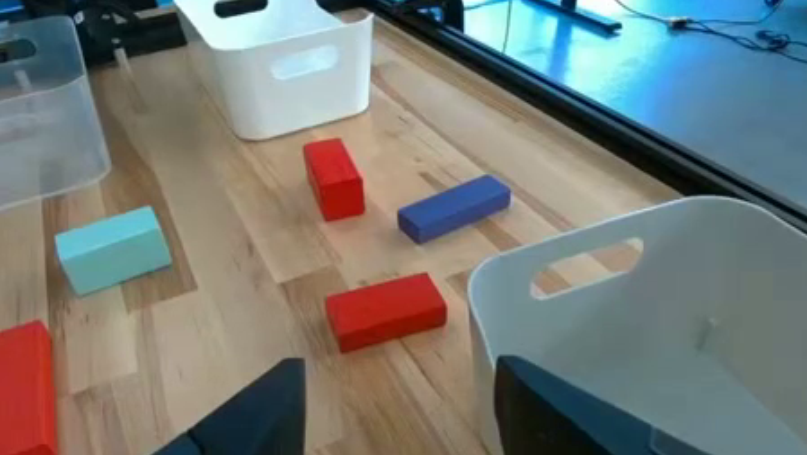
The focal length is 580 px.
If the arm is centered on the red block at (396, 308) and needs to be centered on the teal block at (112, 250), does it move right or left in the camera view?
Answer: left
Sweeping the red block at (396, 308) away from the teal block at (112, 250) means moving it which way in the image, left or right?
Answer: right
